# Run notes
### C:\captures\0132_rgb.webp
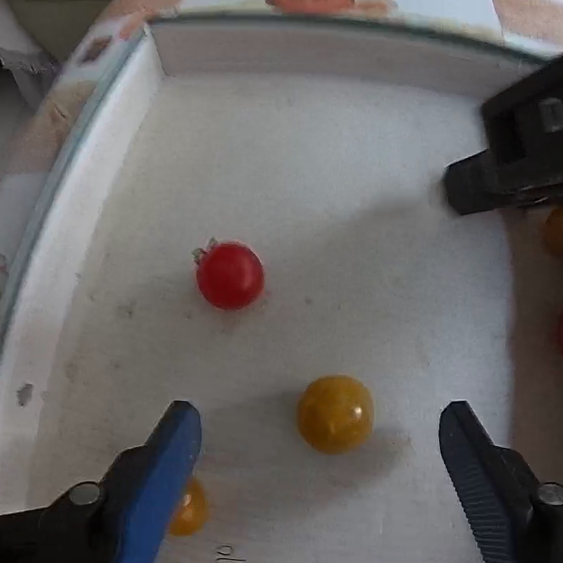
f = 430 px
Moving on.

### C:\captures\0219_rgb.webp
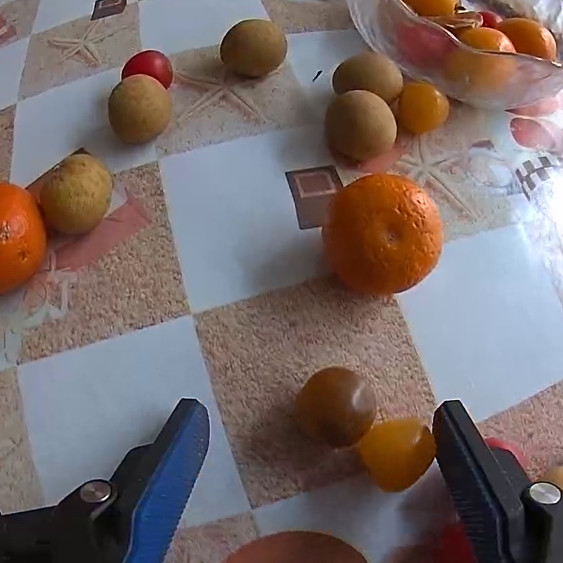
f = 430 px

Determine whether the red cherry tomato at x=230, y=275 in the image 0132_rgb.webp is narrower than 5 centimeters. yes
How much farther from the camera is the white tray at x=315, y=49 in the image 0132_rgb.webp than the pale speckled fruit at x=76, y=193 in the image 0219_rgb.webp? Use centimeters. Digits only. 5.2
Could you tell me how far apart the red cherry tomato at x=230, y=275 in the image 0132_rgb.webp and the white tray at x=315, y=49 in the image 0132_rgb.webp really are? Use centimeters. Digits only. 11.4
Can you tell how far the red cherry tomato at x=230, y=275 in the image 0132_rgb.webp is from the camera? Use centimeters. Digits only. 13.0
